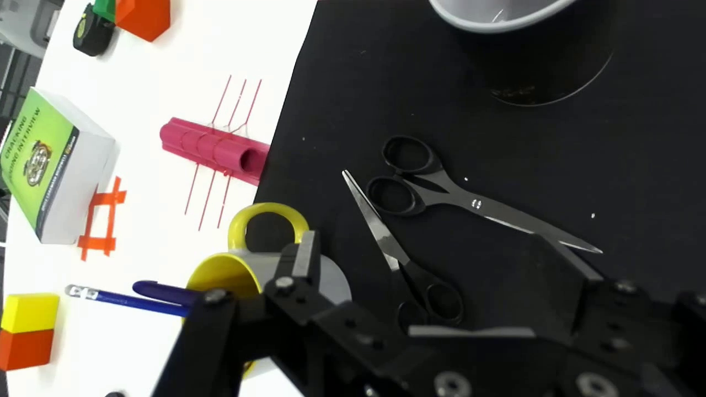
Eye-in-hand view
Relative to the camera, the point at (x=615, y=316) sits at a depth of 3.9 in.
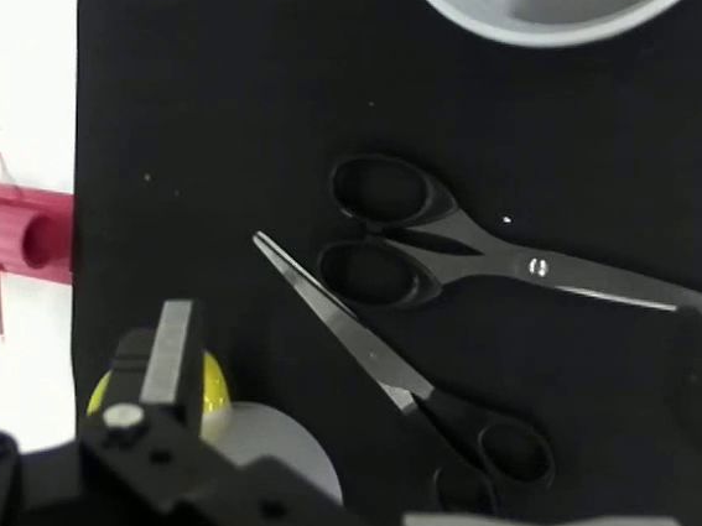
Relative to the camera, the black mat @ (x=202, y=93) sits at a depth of 14.8 in.
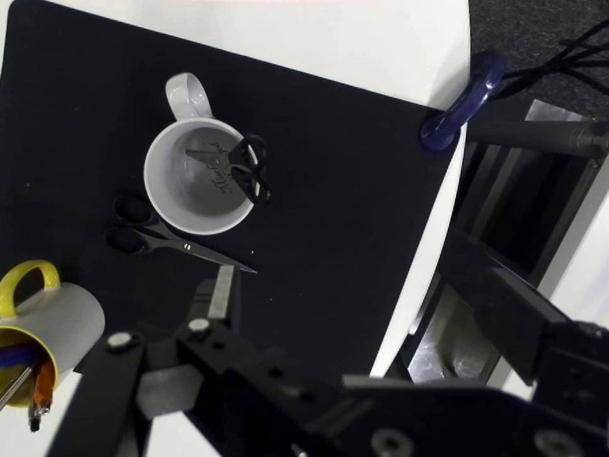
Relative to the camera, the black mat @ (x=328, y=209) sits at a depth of 17.8 in.
